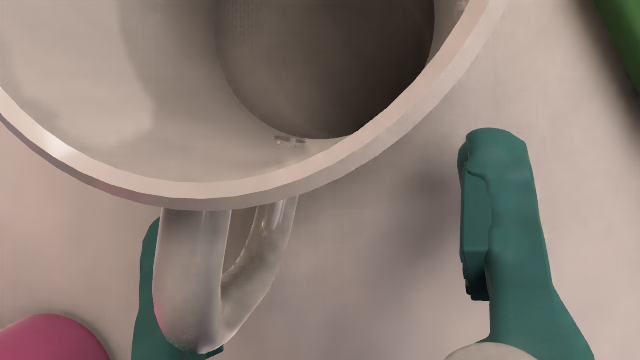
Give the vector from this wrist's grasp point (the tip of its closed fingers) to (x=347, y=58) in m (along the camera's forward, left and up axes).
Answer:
(0.004, -0.006, 0.042)

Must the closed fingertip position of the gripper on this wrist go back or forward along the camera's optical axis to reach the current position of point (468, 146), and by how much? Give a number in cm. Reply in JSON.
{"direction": "back", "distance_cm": 1.9}

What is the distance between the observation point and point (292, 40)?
0.129m

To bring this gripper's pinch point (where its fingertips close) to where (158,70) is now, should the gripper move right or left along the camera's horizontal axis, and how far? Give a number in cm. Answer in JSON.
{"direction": "left", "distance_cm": 4.0}

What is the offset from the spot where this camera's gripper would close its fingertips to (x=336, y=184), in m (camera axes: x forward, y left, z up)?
(0.016, -0.003, 0.005)

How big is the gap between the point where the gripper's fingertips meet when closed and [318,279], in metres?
0.035

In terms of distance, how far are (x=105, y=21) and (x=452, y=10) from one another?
67 millimetres

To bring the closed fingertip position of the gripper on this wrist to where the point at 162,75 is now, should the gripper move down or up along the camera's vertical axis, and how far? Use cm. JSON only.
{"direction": "up", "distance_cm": 3.0}

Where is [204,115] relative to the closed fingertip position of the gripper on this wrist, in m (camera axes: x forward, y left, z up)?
(-0.020, 0.030, 0.022)

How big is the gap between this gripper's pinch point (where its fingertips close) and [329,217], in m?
0.019

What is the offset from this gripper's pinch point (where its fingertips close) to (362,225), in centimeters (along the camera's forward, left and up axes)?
(1.6, -1.2, -0.9)

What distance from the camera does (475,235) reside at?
0.084 m

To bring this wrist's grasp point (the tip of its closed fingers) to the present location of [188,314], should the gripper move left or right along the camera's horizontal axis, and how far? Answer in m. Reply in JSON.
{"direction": "left", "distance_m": 0.023}

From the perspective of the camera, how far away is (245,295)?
9.2 cm

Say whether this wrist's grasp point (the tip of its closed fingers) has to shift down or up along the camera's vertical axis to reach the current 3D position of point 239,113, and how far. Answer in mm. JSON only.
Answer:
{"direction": "up", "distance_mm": 26}

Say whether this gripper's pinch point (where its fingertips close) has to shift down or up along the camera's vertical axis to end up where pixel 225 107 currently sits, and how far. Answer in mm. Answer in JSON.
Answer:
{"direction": "up", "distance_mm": 26}

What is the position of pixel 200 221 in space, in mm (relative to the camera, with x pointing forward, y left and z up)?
(65, 18, -6)

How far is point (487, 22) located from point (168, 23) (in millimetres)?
89

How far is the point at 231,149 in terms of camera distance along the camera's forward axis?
86 mm

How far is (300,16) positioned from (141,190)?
92mm
